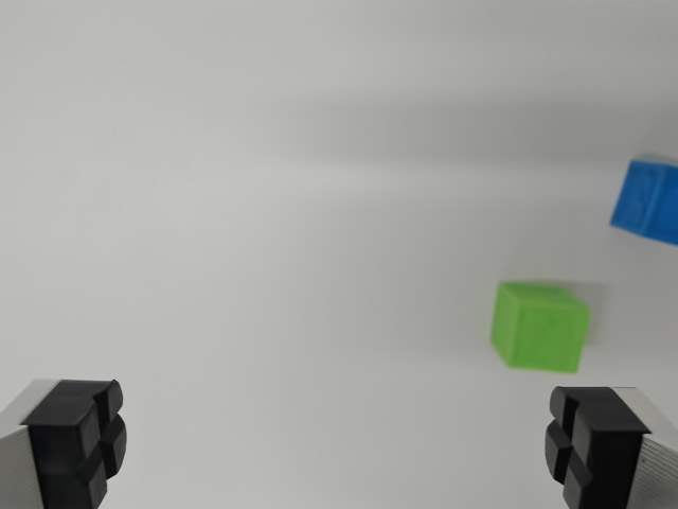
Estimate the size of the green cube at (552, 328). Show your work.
Actual size: about 7.1 cm
Endpoints: (494, 321), (585, 332)
Size in pixels = sqrt((585 - 494)^2 + (332 - 321)^2) = 92 px
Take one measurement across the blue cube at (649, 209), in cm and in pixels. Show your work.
Actual size: about 5.4 cm
Endpoints: (643, 236), (661, 163)
Size in pixels = sqrt((661 - 643)^2 + (236 - 163)^2) = 75 px
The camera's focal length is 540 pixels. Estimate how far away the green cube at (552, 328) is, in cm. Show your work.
Distance from the camera = focal length * actual size / size in pixels = 540 * 7.1 / 92 = 41.7 cm
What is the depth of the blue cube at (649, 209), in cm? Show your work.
Distance from the camera = focal length * actual size / size in pixels = 540 * 5.4 / 75 = 38.9 cm
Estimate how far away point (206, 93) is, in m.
0.431
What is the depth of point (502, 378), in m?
0.474
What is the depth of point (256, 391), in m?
0.482
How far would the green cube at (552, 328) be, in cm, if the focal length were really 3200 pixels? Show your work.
Distance from the camera = focal length * actual size / size in pixels = 3200 * 7.1 / 92 = 247.0 cm
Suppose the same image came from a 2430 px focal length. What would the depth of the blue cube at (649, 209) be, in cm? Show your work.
Distance from the camera = focal length * actual size / size in pixels = 2430 * 5.4 / 75 = 175.0 cm
